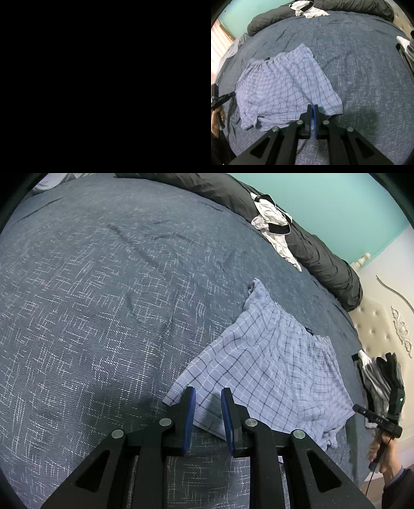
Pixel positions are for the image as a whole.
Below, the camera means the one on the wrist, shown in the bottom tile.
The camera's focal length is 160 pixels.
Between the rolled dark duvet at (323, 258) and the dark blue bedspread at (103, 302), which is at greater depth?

The rolled dark duvet.

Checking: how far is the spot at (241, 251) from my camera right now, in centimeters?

About 30.5 cm.

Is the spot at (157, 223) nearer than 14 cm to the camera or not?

No.

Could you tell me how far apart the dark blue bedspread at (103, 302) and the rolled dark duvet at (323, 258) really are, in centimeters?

About 107.9 cm.

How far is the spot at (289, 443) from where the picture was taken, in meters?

About 0.061 m.

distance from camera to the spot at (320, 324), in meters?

About 0.382 m.

